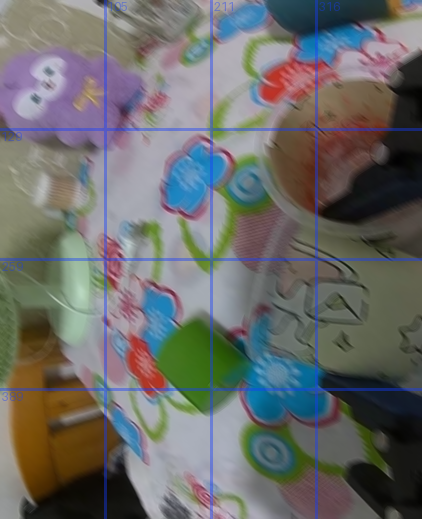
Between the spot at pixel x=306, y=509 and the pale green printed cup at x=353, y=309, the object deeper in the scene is the spot at pixel x=306, y=509.
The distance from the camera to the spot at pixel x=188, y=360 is 16.5 cm.
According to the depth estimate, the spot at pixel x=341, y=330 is 8.8 cm from the camera.
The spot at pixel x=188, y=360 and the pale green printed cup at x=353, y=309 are 11.2 cm apart.
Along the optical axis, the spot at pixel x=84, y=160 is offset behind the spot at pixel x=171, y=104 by 14.6 cm.
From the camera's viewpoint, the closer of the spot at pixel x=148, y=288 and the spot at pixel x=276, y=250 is the spot at pixel x=276, y=250.
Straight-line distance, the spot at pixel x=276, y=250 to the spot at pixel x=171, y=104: 22.1 cm.
